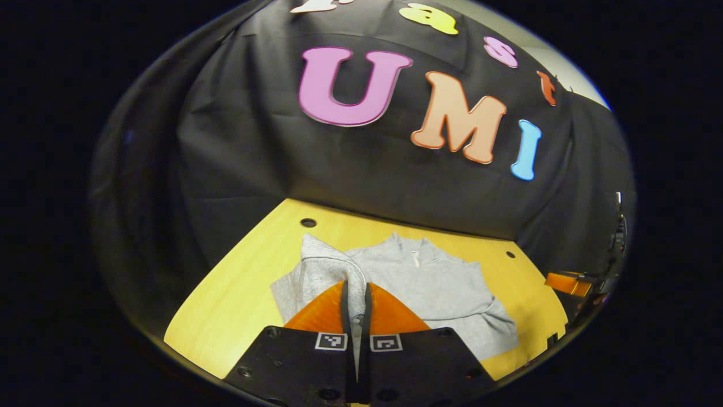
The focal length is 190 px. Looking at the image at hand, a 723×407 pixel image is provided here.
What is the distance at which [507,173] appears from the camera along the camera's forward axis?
52.5 cm

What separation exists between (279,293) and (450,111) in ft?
2.219

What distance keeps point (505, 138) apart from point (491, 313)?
62.1 cm

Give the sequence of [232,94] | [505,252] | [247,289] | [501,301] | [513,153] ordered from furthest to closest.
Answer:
[505,252] → [513,153] → [232,94] → [501,301] → [247,289]

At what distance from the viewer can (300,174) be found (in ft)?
1.946

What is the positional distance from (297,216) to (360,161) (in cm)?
28.1

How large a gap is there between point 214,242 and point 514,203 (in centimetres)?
124.4

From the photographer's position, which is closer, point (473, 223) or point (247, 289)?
point (247, 289)

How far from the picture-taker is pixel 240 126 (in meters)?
0.466

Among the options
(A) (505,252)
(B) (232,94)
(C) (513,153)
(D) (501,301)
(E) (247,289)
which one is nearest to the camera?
(E) (247,289)

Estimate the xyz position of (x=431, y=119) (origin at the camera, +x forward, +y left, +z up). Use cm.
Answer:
(46.8, -20.6, 28.2)

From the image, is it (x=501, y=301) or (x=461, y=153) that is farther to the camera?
(x=461, y=153)

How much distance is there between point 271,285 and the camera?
302 mm

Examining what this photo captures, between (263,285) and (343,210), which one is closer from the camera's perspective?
(263,285)

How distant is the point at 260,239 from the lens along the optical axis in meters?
0.425

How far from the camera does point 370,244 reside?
1.678ft

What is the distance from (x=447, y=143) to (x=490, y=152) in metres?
0.171

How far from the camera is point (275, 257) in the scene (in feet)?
1.257

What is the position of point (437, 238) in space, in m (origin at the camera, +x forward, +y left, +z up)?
(0.596, -0.266, -0.138)

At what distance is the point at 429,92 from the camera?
1.391ft

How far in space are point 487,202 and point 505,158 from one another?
20.4cm

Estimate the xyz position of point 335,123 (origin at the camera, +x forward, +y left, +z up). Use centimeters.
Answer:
(49.5, 7.6, 26.9)

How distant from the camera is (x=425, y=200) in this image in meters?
0.596
